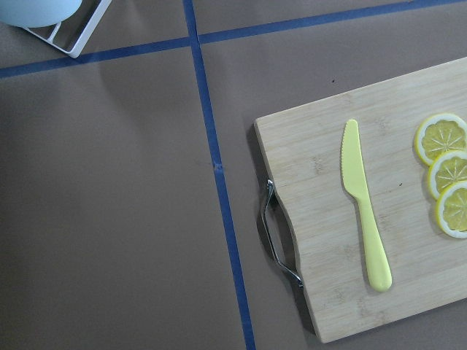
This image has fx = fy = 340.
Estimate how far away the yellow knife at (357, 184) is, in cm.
34.4
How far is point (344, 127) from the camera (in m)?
0.346
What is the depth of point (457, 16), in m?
0.367
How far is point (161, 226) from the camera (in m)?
0.350
